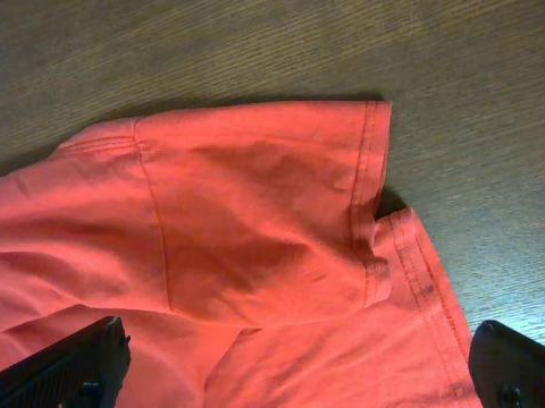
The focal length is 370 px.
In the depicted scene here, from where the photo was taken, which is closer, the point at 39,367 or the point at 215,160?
the point at 39,367

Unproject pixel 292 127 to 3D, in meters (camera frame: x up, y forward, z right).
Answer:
(0.050, 0.239, 0.013)

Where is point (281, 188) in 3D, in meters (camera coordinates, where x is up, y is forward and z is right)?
(0.010, 0.240, 0.006)

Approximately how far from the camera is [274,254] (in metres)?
0.228

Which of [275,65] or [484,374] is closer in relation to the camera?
[484,374]

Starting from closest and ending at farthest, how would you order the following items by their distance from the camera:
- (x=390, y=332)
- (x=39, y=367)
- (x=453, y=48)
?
(x=39, y=367) → (x=453, y=48) → (x=390, y=332)

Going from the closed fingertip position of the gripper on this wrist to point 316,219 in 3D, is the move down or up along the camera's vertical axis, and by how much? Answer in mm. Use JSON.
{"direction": "up", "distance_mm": 25}

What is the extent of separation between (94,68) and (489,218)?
0.294 m

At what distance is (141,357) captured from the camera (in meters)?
0.283

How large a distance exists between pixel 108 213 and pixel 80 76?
105 millimetres

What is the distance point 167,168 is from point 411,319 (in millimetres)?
195

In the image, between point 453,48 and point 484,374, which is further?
point 453,48

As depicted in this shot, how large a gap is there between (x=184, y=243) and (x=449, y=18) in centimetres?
22.2

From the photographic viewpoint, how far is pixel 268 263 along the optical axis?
0.226m

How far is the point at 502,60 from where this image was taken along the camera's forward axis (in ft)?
0.730

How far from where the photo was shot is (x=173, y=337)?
277 millimetres

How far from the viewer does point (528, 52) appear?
0.720 feet

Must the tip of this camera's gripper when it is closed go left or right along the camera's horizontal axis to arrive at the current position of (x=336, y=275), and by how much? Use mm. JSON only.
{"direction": "right", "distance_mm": 32}

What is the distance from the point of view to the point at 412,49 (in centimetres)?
23.1

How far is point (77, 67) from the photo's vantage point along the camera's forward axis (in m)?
0.273

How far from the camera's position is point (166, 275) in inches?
9.06

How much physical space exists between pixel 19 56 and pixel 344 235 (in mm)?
265

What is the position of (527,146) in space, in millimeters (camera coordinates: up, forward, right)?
(37, 226, 165)

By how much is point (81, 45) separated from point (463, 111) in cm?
26.8

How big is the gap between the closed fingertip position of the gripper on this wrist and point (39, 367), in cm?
5.5

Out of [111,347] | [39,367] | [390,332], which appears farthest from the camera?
[390,332]

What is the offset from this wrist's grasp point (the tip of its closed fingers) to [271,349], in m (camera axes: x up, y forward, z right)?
(-0.071, 0.173, -0.007)
